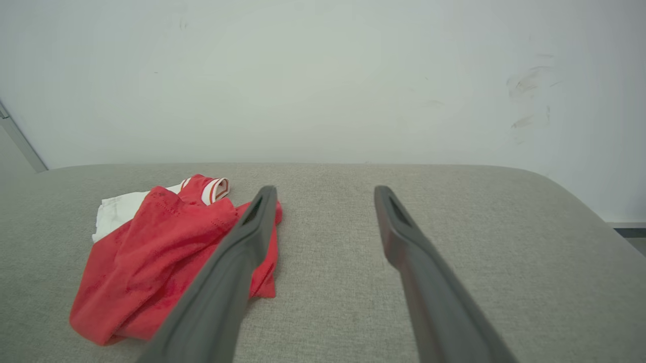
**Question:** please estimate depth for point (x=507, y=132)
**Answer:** about 568 mm

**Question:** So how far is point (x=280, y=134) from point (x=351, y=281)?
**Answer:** about 460 mm

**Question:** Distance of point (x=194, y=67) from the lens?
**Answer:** about 564 mm

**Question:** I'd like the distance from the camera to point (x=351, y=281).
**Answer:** about 244 mm

